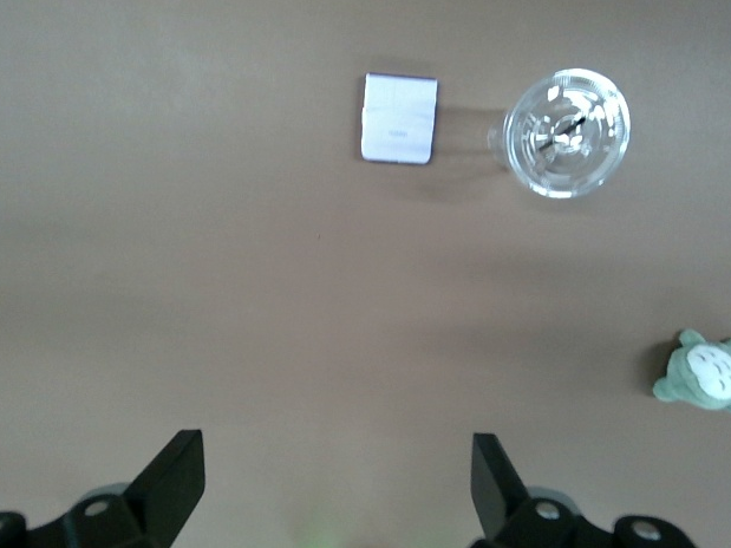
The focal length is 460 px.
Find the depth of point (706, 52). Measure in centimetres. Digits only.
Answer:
47
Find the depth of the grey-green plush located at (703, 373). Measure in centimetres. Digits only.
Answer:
50
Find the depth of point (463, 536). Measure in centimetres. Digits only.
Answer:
63
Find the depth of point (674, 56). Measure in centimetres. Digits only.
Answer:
47
